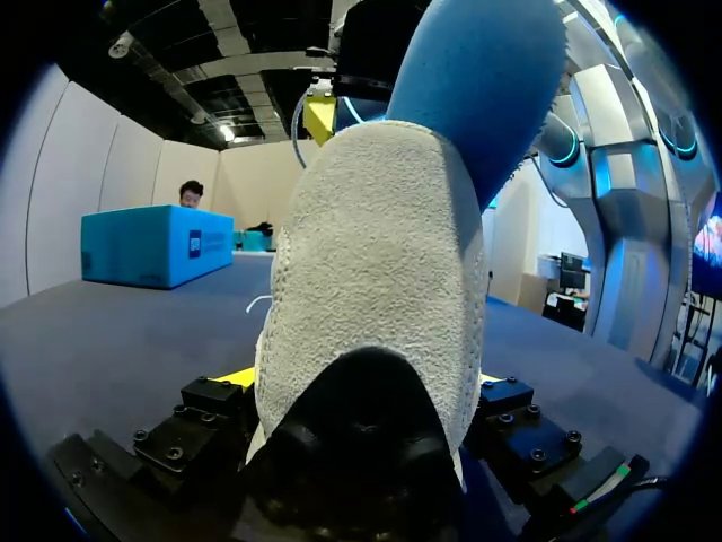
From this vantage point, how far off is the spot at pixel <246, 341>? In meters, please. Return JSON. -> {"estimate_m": 0.194}
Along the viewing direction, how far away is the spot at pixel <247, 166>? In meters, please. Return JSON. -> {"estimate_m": 2.265}
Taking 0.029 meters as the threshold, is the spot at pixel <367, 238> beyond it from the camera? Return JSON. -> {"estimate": true}
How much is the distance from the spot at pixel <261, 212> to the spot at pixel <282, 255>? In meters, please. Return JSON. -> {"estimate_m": 2.549}
